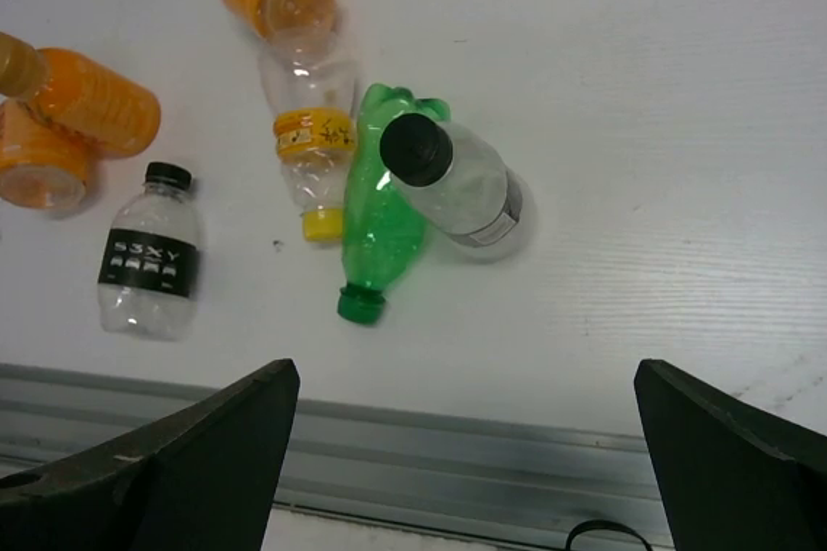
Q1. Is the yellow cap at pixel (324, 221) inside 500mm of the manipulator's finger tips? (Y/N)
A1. Y

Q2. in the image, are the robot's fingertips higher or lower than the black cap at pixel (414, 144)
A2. lower

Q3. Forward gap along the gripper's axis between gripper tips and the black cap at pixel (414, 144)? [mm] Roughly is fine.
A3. roughly 128mm

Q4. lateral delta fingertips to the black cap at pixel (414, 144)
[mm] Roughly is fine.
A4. 22mm left

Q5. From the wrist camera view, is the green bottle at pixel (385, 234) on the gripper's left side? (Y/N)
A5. Y

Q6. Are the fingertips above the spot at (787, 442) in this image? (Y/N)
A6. Y

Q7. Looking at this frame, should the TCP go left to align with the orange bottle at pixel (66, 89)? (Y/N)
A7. Y

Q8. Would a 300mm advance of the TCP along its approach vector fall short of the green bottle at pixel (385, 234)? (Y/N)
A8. N

